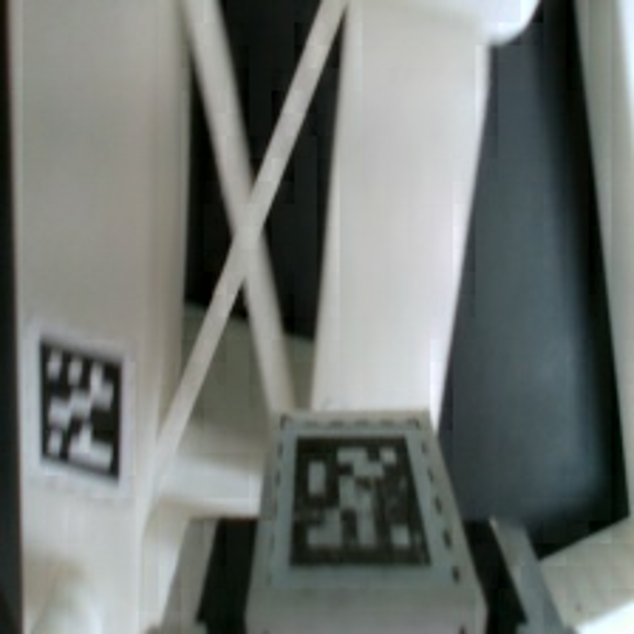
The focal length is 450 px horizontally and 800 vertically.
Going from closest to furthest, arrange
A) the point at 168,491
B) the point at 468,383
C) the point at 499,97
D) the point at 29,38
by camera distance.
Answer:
1. the point at 29,38
2. the point at 168,491
3. the point at 499,97
4. the point at 468,383

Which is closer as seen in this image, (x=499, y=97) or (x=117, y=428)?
(x=117, y=428)

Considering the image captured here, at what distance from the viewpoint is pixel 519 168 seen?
19.7 centimetres

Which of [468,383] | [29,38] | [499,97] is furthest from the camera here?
[468,383]

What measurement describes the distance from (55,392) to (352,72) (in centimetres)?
8.7

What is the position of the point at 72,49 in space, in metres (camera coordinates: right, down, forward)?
(-0.057, -0.034, 0.103)

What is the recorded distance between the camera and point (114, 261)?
0.360 ft

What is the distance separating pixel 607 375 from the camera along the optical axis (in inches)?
8.47

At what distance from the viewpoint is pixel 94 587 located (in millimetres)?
122

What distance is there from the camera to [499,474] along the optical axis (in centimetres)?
22.4

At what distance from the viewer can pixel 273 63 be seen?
0.191 m

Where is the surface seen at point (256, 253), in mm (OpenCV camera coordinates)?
(-18, -9, 121)

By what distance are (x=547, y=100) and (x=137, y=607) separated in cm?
18.9

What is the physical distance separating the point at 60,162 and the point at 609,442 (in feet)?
0.791

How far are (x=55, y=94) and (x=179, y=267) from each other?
0.041 m

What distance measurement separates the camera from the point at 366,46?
10.9 centimetres

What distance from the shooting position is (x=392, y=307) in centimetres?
11.9

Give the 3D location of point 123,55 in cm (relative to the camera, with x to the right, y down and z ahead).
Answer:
(-4.6, -3.3, 10.3)

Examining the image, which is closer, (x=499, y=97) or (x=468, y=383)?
(x=499, y=97)

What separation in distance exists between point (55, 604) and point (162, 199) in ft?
0.208

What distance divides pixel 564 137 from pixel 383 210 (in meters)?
0.123

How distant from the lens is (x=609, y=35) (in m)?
0.170

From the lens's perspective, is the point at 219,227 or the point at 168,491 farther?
the point at 219,227
